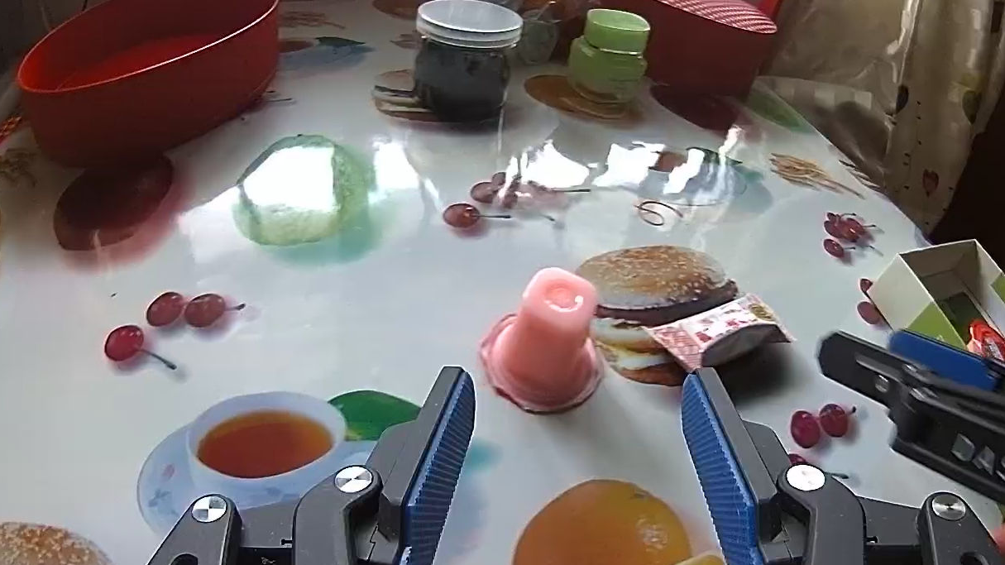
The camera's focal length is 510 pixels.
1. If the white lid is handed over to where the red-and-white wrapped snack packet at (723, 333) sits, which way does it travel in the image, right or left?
right
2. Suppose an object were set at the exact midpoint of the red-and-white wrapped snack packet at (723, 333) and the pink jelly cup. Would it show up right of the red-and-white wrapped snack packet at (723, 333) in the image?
no
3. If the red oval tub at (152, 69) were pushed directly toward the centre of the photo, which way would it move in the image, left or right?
right
